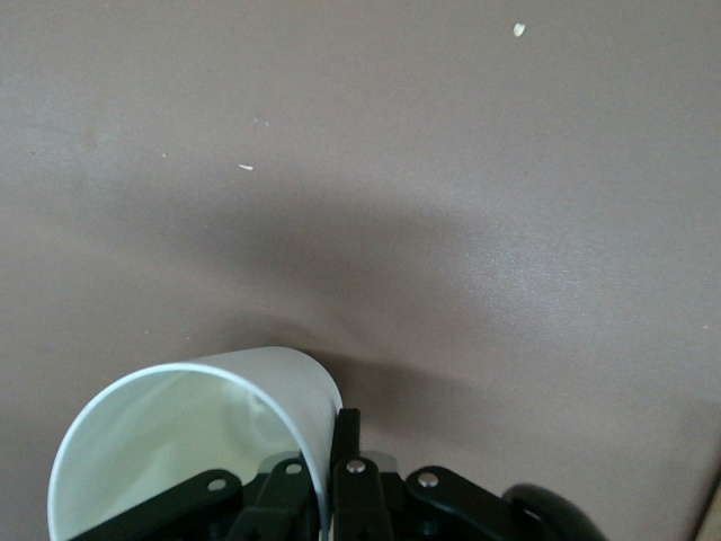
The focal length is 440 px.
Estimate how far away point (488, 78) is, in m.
0.178
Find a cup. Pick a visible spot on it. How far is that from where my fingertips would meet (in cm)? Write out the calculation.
Where the fingertips would meet: pixel (334, 431), depth: about 16.4 cm
Cup: pixel (174, 422), depth: about 16.2 cm
Ahead = object depth - fingertip depth = 16.2 - 16.4 = -0.2 cm
Right of the fingertips: about -6.0 cm
Down from the fingertips: about -0.4 cm
Straight-line distance = sqrt(ahead^2 + right^2 + down^2) = sqrt((-0.2)^2 + (-6.0)^2 + (-0.4)^2) = 6.0 cm
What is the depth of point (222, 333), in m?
0.195
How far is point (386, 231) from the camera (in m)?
0.185
